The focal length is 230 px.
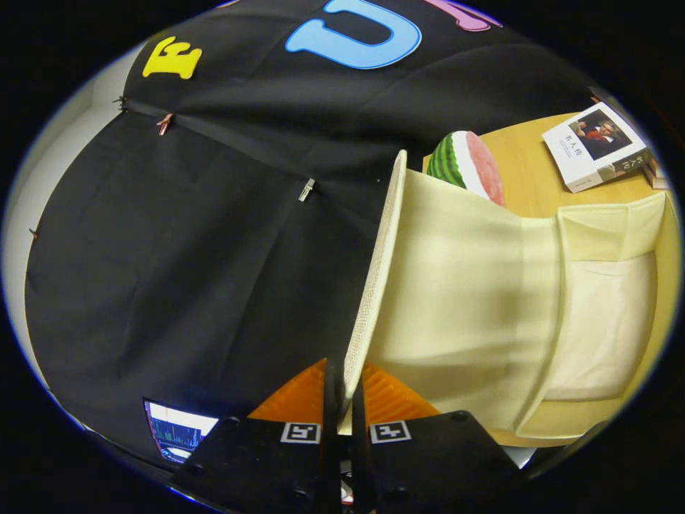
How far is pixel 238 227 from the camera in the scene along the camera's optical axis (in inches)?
30.88

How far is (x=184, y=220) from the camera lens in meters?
0.685

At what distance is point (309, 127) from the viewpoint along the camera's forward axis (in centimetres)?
69.1

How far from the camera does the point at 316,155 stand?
80.1 cm

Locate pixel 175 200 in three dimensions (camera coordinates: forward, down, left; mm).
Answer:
(668, -240, 605)

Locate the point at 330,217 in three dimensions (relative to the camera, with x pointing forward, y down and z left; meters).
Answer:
(0.913, -0.180, 0.049)

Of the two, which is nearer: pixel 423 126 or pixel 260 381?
pixel 423 126

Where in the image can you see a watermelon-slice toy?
[467,164]

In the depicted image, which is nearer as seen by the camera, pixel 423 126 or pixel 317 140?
pixel 423 126

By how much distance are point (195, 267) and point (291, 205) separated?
44.0 cm

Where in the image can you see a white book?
[596,146]

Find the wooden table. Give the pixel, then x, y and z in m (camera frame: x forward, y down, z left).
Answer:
(531,178), at (0.348, -0.198, -0.402)

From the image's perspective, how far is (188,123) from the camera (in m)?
0.638

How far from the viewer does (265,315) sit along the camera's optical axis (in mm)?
753

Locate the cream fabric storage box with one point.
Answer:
(603, 314)

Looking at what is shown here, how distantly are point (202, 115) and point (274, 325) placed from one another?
97.5 cm

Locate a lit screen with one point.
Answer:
(178, 428)

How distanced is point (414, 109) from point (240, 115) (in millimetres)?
603

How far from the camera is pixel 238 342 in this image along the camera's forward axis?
694 mm

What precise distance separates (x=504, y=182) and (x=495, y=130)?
0.244m

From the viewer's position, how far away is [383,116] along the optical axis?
0.594 meters
